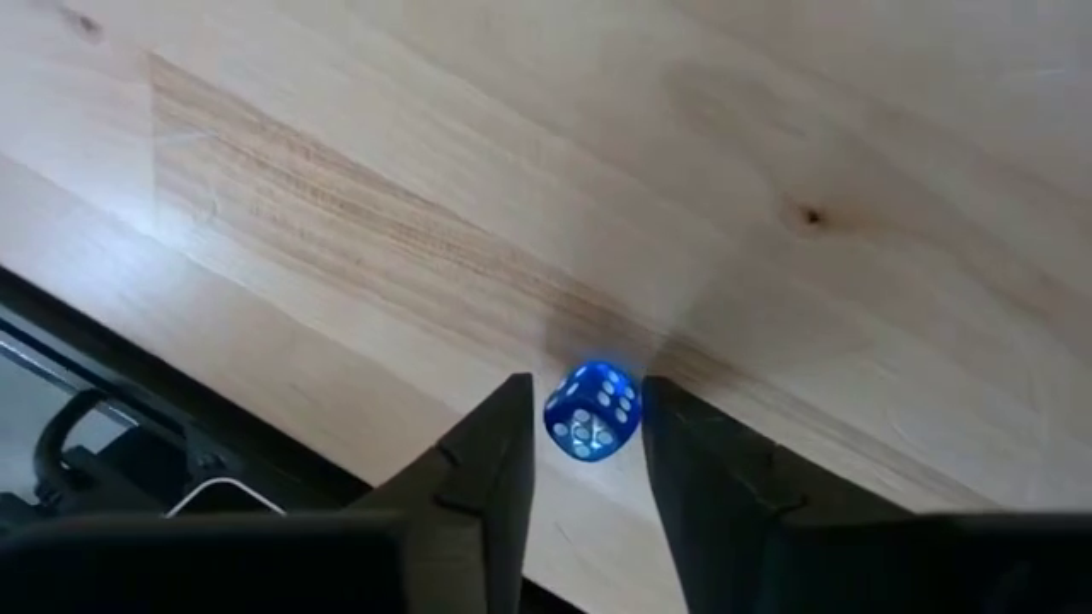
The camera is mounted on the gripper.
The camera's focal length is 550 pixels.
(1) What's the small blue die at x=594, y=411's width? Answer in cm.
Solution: My estimate is 1.8 centimeters.
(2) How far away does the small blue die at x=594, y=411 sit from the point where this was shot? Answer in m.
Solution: The camera is 0.095 meters from the small blue die at x=594, y=411.
